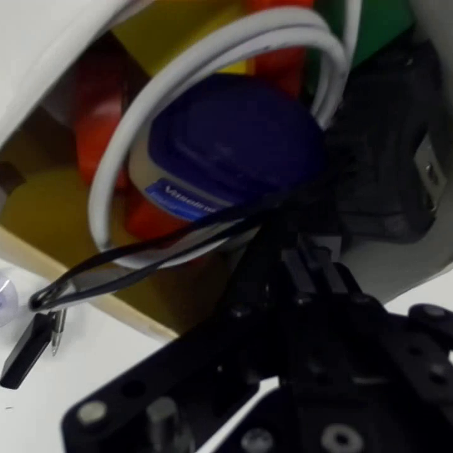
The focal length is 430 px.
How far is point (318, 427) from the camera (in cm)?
7.3
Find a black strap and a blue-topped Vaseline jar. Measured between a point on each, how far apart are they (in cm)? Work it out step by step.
Black strap: pixel (107, 256), depth ≈ 15.9 cm
Blue-topped Vaseline jar: pixel (220, 153), depth ≈ 14.6 cm
Gap across the image ≈ 5.5 cm
Depth gap = 15.9 - 14.6 = 1.3 cm
Distance = √(gap across the image² + depth gap²) = √(5.5² + 1.3²) = 5.7 cm
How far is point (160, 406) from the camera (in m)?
0.087
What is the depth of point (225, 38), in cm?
12.3
